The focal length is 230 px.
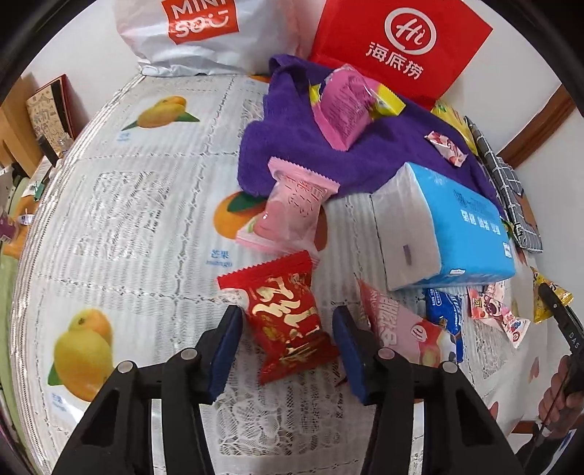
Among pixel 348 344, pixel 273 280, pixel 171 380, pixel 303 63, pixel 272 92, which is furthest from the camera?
pixel 303 63

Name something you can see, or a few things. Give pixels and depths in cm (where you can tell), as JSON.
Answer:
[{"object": "purple towel", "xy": [383, 145], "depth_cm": 22.8}, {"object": "pale pink packet", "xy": [292, 216], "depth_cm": 13.6}, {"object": "white plastic bag", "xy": [197, 33]}, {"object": "pink-and-yellow packet", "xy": [347, 106], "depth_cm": 17.8}, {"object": "blue tissue pack", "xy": [449, 238], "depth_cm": 11.6}, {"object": "small red-and-white sweet", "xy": [446, 147], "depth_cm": 25.7}]

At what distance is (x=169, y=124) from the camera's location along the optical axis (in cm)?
17.4

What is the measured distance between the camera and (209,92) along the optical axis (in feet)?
0.675

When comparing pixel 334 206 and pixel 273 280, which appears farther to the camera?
pixel 334 206

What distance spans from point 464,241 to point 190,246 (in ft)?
0.606

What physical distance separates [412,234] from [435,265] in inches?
1.17

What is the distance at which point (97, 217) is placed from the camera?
126mm

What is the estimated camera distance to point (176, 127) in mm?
174

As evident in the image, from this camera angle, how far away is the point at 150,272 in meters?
0.124

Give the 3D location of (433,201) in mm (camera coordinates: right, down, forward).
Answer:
(97, -35, 124)

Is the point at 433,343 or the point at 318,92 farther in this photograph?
the point at 318,92

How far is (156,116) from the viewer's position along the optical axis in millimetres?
176

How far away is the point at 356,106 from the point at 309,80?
0.120 metres

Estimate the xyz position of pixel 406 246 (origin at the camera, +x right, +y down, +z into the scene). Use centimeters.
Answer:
(8.4, -0.5, 14.3)

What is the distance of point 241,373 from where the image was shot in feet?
0.368

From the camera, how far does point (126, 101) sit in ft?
0.588

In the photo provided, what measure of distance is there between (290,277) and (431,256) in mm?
88
